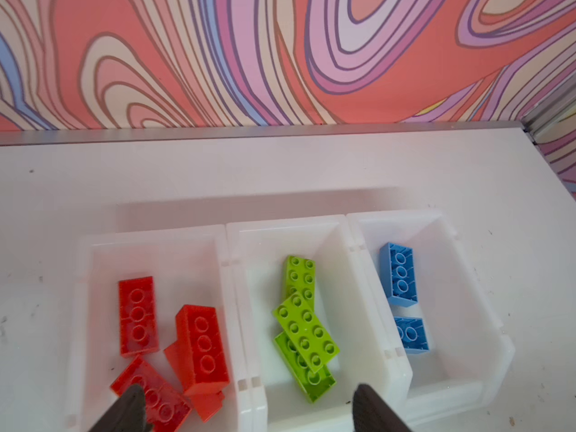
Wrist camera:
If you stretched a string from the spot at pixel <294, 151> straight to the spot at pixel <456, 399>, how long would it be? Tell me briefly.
About 0.324 meters, straight-line.
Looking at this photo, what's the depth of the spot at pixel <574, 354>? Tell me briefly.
Approximately 0.415 meters.
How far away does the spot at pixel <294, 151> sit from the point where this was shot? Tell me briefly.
0.452 meters from the camera.
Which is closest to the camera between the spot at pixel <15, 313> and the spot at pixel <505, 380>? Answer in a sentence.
The closer one is the spot at pixel <15, 313>.
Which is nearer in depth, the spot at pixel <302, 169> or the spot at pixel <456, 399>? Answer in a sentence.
The closer one is the spot at pixel <456, 399>.
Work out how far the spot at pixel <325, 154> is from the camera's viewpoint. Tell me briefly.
Roughly 0.467 meters.
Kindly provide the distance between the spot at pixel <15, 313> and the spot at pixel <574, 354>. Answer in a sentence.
I'd say 0.626 meters.
